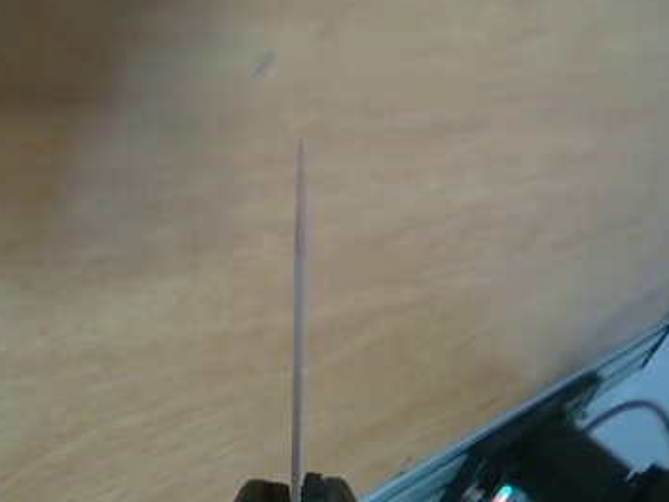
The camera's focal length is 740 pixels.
I'd like the distance from the camera to the surface at <281, 497>. (in cm)
Answer:
Its depth is about 8.8 cm.
In terms of distance from the camera, by what margin does the surface at <414, 413> exceed the surface at <167, 305>, in cm?
Answer:
The surface at <414, 413> is 17.4 cm farther back.
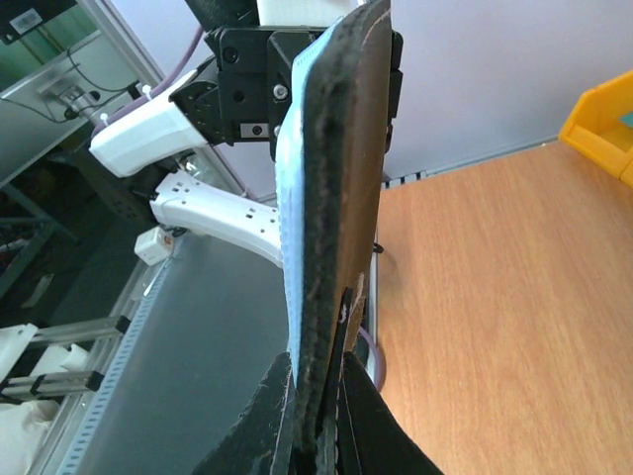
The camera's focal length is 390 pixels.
I'd like the distance from the camera to the surface at <96, 32>. (in cm)
Answer:
Its depth is about 74.0 cm.
In terms of distance from the camera, by what margin does the surface at <570, 356> exceed the surface at <177, 106>, in cm?
Answer:
The surface at <570, 356> is 5.5 cm farther back.
